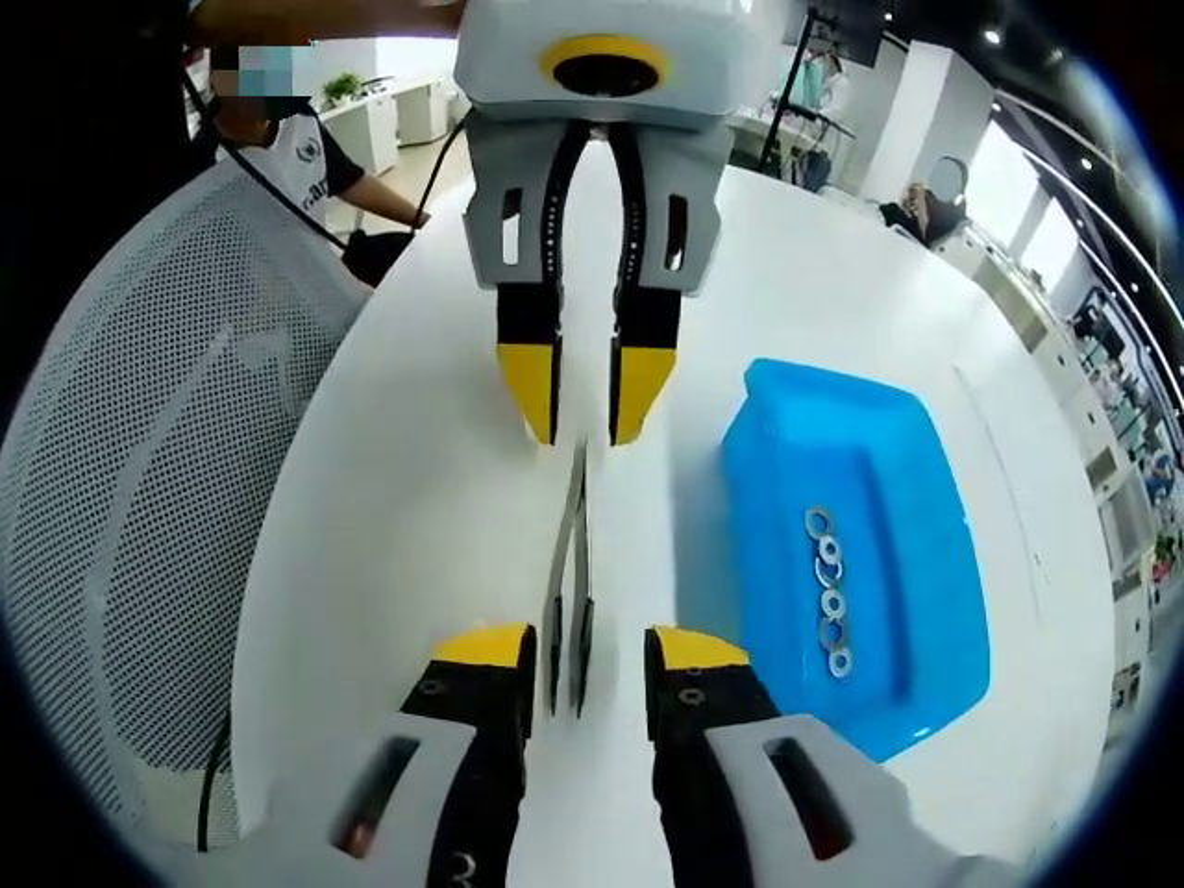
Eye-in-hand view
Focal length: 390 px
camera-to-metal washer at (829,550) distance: 0.16 m.
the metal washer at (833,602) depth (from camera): 0.15 m.
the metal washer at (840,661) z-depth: 0.13 m.
